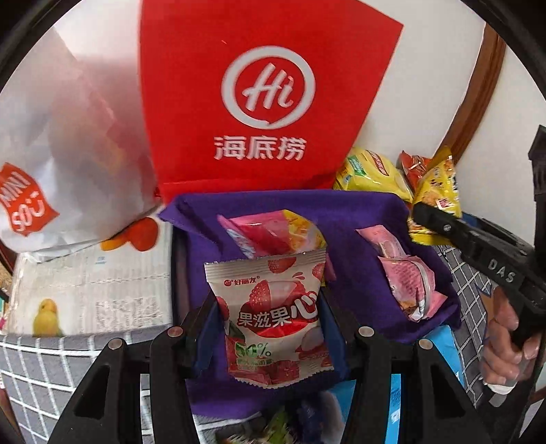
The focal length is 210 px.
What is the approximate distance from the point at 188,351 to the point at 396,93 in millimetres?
475

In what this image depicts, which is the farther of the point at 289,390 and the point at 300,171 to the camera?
the point at 300,171

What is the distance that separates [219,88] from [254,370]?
20.2 cm

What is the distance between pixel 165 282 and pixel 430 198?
0.257m

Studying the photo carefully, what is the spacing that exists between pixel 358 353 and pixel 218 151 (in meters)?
0.201

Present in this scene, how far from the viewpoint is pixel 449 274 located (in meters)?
0.209

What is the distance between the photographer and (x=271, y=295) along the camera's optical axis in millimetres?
97

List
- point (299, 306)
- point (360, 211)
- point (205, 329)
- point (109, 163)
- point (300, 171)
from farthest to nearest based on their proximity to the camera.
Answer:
1. point (360, 211)
2. point (300, 171)
3. point (109, 163)
4. point (299, 306)
5. point (205, 329)

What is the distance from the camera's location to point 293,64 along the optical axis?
146 millimetres

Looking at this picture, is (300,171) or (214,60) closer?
(214,60)

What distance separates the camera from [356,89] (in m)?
0.171

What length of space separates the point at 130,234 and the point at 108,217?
0.126 ft

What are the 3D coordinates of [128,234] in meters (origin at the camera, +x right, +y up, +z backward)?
(-0.174, -0.012, -0.212)

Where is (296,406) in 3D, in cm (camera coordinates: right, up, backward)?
(1.7, -12.9, -10.6)

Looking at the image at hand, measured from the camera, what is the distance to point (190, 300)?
0.172 metres

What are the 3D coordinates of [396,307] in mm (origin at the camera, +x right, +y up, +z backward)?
(147, -98, -204)

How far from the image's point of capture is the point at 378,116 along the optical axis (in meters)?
0.343

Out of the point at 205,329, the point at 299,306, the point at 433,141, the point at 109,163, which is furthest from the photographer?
the point at 433,141

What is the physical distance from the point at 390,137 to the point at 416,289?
1.134 feet

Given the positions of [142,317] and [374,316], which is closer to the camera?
[142,317]

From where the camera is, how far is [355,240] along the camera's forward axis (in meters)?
0.263

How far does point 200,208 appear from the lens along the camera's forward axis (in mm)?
221

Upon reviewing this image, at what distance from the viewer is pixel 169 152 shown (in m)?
0.182
